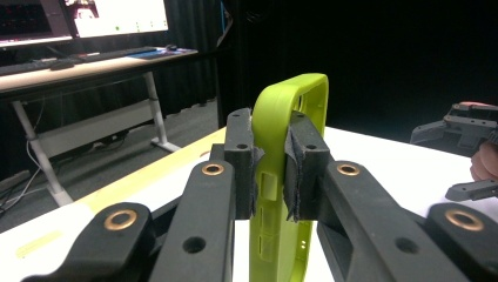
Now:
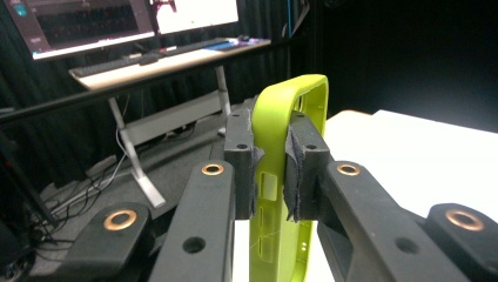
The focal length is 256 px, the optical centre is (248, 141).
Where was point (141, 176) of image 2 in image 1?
[58, 191]
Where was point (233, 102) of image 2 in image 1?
[167, 111]
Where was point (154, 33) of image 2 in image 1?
[71, 37]
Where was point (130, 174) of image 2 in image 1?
[46, 189]
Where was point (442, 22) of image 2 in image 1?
[339, 42]
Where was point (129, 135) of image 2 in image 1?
[43, 146]
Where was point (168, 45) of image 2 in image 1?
[89, 51]
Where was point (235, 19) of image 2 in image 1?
[165, 28]
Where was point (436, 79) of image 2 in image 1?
[339, 90]
